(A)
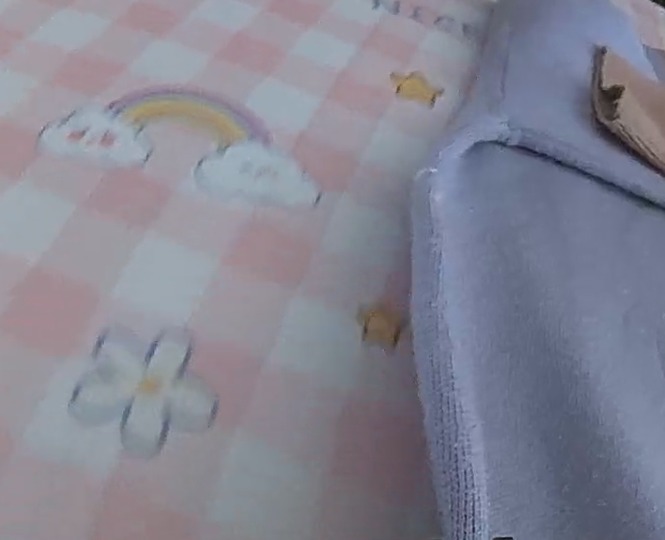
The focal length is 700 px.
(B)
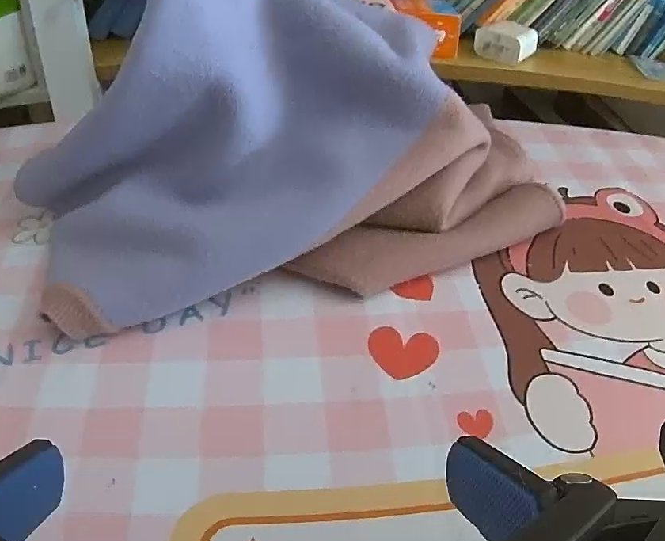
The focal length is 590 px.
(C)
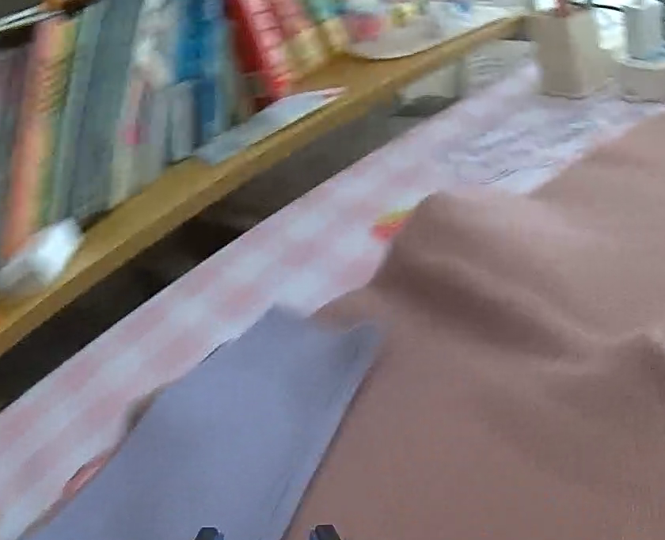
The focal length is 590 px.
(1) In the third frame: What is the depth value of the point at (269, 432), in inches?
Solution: Looks like 9.3 inches.
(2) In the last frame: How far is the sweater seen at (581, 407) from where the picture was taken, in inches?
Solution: 7.9 inches or so.
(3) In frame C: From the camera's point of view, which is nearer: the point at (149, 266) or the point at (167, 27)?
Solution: That's the point at (167, 27).
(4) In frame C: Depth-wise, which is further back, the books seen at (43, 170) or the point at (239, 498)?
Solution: The books seen at (43, 170) is further away.
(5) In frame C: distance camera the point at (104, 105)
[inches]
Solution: The camera is 16.9 inches from the point at (104, 105).
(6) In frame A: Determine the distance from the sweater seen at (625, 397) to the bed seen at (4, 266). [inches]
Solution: Around 7.5 inches, point to point.
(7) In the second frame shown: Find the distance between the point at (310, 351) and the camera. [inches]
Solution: Depth: 10.7 inches.
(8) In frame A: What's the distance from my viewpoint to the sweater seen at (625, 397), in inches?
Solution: I'd estimate 7.6 inches.
